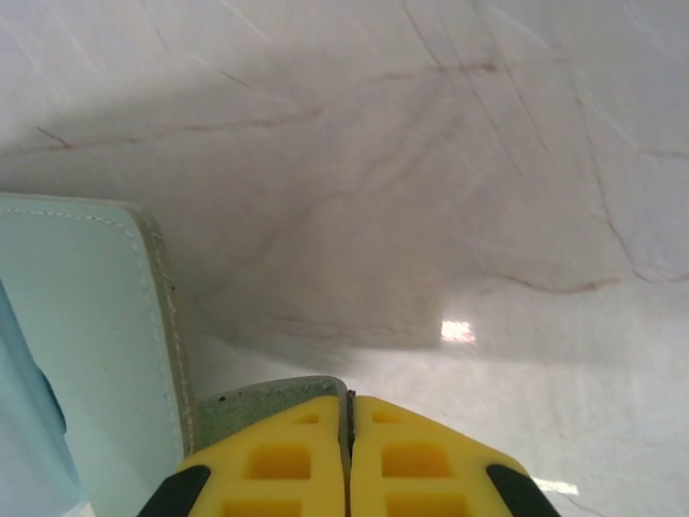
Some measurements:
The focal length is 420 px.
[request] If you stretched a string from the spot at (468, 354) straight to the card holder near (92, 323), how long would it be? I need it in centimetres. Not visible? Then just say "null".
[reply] 8.9 cm
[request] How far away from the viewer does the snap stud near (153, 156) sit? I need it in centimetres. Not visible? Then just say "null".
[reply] null
